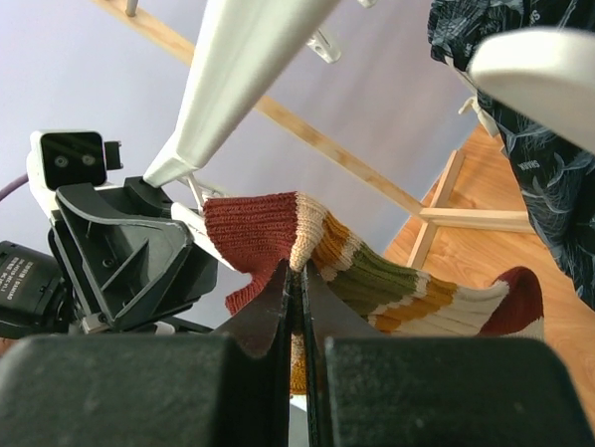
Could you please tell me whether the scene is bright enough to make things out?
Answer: Yes, the scene is well lit and most things are easy to make out.
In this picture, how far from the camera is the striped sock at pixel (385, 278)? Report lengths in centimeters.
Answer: Roughly 14.6 cm.
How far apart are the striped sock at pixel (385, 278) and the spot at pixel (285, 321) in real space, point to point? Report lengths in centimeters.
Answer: Straight line: 6.4 cm.
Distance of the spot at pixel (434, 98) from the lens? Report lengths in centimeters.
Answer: 71.0 cm from the camera.
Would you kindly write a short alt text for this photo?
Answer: A dark gripper holds a striped knitted item, with white and black robot parts and a wooden frame around it.
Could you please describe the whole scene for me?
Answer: Dark gripper fingers at the bottom hold a knitted item with maroon, cream, mustard and olive stripes. White and black mechanical parts are on the left, and dark fabric with a leafy pattern hangs at the upper right. Behind them are light wooden bars, a pale grey surface and an orange-brown wood-like surface.
